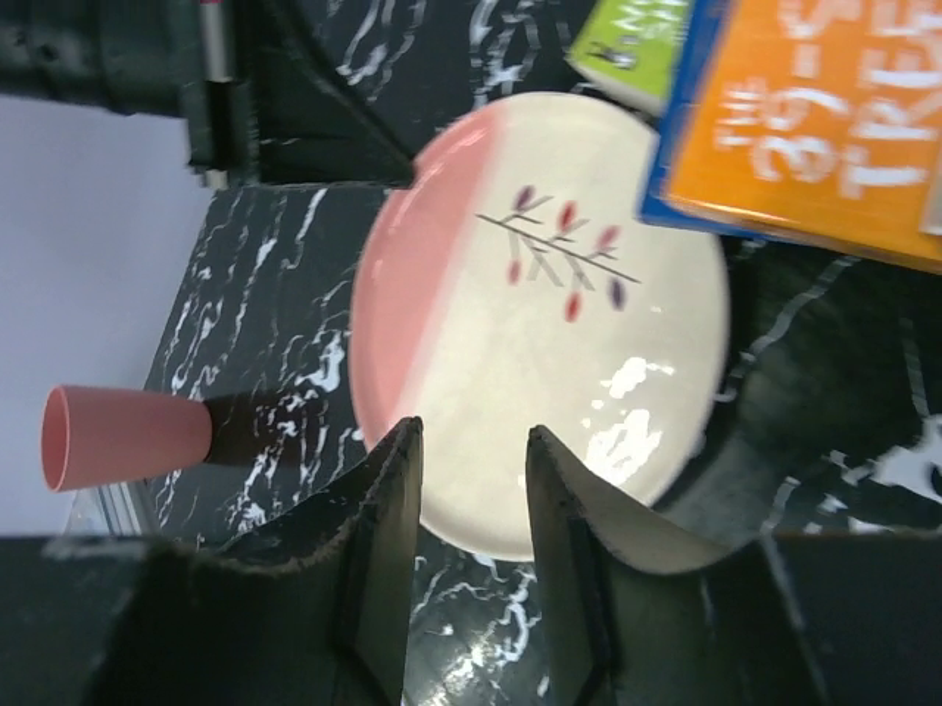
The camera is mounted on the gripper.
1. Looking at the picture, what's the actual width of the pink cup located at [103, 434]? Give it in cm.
Approx. 6.8cm
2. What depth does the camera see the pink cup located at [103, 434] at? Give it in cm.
Approx. 40.7cm
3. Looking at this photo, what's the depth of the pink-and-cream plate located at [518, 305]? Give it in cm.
Approx. 26.3cm
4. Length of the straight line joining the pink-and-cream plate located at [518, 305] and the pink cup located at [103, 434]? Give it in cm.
Approx. 32.8cm
